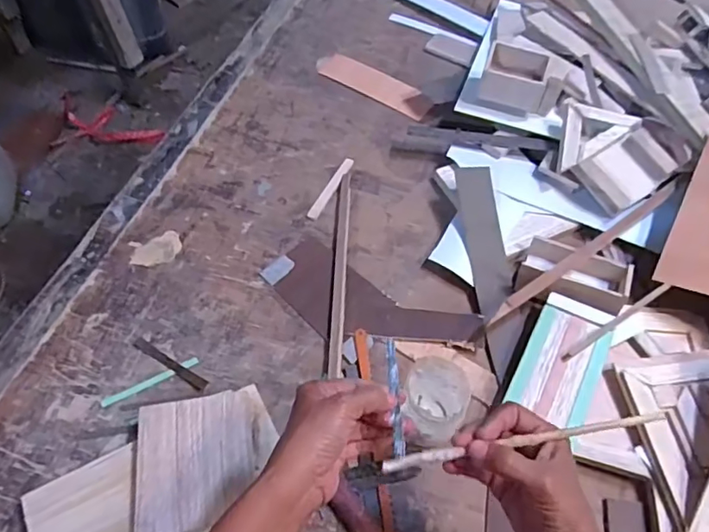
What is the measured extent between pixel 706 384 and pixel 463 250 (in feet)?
0.965

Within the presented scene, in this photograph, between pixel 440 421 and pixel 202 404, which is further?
pixel 202 404

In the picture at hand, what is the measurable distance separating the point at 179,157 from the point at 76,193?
1.164 metres

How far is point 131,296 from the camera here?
0.637 meters

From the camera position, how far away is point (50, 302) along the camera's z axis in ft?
2.142

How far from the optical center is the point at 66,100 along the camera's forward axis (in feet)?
6.551

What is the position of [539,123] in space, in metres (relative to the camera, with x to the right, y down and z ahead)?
(0.257, -0.199, 0.738)

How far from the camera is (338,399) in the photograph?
1.236 ft

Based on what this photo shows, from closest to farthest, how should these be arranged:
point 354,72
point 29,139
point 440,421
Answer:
point 440,421
point 354,72
point 29,139

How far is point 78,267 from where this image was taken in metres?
0.675

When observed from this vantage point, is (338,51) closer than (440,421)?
No

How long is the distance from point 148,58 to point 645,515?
2102 mm

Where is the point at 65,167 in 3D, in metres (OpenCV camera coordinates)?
(-0.958, -0.325, 1.760)

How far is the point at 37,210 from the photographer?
5.496 ft

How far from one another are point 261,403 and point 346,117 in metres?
0.454

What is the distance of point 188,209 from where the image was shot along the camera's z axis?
70.9 centimetres

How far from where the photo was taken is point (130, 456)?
1.702ft

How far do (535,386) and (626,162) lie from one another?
341 mm

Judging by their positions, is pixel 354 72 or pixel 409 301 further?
pixel 354 72

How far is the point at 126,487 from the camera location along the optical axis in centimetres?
50.7

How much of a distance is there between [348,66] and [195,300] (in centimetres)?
46.6

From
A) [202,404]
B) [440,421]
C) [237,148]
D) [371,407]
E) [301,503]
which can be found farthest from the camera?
[237,148]

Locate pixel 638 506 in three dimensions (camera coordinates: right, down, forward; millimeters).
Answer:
(278, 235, 519)
